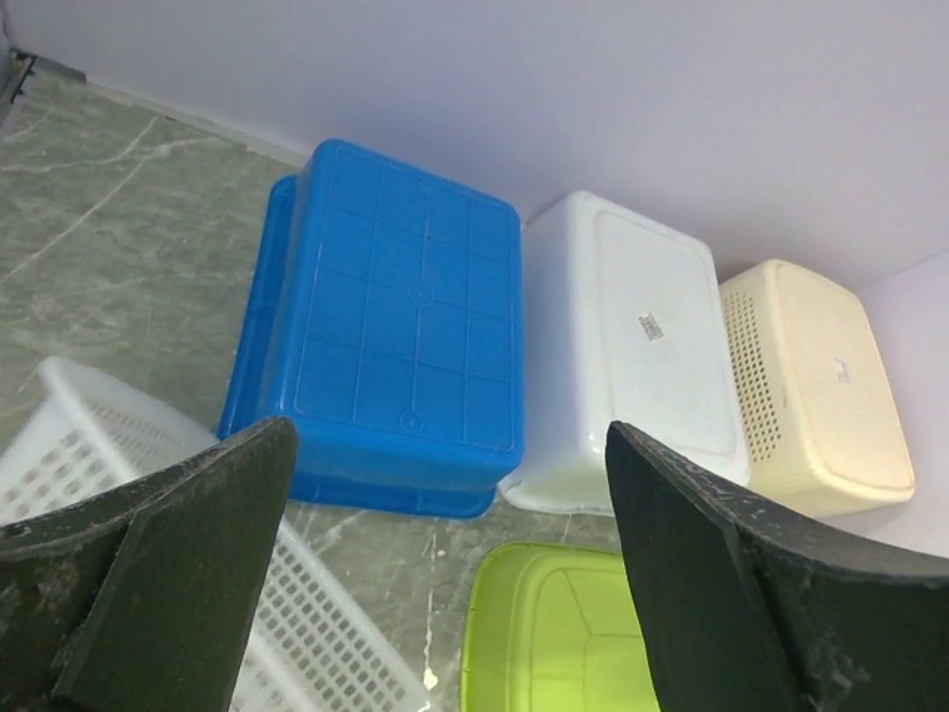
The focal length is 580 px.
[request] How far is it from the fingertips to the blue container at 380,337 in cm?
[reply] 41.8
